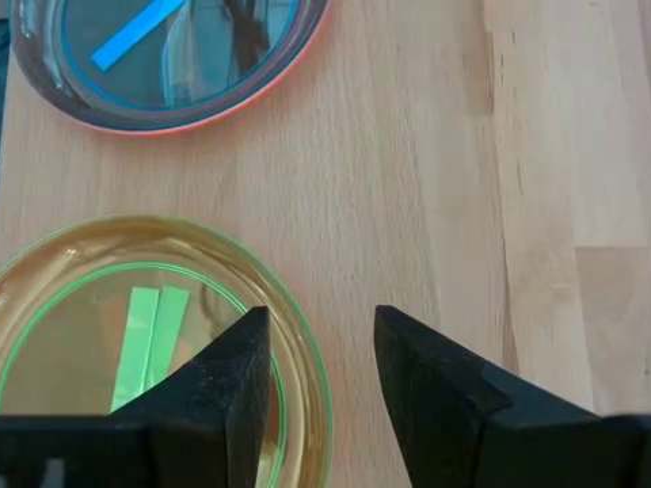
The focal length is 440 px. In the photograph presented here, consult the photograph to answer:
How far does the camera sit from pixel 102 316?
173 millimetres

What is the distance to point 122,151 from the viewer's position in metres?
0.194

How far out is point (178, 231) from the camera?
17.5 cm

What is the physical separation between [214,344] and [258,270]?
0.296 feet

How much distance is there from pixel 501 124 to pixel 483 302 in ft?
0.451

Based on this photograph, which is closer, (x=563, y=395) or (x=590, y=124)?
(x=563, y=395)

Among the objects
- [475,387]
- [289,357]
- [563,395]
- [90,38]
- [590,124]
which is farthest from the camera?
[590,124]

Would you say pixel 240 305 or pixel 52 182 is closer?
pixel 240 305

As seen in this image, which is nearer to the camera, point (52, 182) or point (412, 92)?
point (52, 182)

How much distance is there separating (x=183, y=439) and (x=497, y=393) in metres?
0.045

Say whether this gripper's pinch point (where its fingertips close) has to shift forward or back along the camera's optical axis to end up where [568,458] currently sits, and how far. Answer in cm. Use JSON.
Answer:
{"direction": "back", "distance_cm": 6.3}

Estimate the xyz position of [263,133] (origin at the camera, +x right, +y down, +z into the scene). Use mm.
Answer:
(-27, -47, 188)

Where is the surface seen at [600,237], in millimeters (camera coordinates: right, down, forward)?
(190, -4, 323)

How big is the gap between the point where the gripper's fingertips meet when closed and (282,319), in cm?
5.9

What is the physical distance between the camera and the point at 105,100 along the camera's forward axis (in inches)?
7.69

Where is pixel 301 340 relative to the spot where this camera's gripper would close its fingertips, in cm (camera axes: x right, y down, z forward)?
(-0.9, 1.6, 5.1)

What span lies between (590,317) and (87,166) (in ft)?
1.053

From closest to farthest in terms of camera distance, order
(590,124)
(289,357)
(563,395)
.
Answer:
(289,357) → (563,395) → (590,124)

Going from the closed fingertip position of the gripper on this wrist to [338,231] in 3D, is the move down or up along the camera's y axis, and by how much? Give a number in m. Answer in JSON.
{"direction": "up", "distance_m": 0.025}

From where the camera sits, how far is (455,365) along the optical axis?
7.5 centimetres

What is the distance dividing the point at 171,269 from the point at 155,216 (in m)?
0.023

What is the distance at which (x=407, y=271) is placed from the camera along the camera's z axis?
0.567ft

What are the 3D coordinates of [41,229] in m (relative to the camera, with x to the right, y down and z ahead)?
(-0.128, -0.006, 0.187)

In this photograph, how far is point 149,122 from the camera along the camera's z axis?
0.188 metres

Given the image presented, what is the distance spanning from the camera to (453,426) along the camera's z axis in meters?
0.069

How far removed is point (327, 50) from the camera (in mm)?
196

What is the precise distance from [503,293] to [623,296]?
7.7 cm
